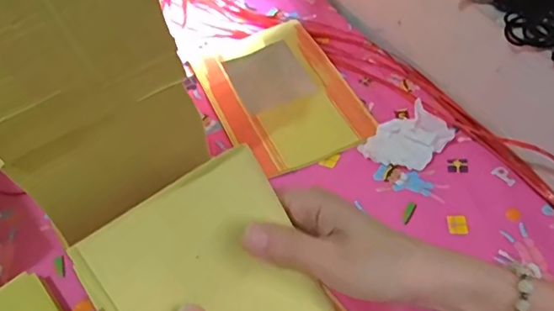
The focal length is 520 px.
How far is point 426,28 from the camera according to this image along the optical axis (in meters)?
0.608

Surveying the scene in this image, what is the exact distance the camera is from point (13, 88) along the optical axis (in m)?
0.367

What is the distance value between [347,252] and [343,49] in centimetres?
43.8

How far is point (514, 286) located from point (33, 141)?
1.158 feet

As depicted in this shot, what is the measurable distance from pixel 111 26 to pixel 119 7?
1.6cm

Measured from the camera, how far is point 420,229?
512 mm

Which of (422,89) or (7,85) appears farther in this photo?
(422,89)

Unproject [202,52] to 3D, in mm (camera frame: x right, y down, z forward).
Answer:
(-101, -140, 708)

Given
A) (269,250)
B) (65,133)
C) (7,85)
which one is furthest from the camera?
(65,133)

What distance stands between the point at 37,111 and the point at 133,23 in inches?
3.81

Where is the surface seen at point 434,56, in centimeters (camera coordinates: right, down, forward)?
(18.4, -11.5, 60.8)

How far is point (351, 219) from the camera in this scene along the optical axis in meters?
0.308

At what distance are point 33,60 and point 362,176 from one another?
33.5cm

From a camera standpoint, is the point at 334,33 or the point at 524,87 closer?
the point at 524,87

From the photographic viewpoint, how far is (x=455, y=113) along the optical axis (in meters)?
0.598

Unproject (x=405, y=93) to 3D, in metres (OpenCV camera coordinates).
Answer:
(0.153, -0.074, 0.622)

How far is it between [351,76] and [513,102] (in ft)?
0.651

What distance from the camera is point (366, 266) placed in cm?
29.0

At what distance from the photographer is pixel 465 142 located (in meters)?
0.566

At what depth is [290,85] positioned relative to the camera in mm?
645

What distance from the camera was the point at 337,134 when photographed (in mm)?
583

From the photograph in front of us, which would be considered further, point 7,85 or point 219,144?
point 219,144

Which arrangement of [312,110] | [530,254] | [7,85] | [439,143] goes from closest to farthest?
[7,85] < [530,254] < [439,143] < [312,110]
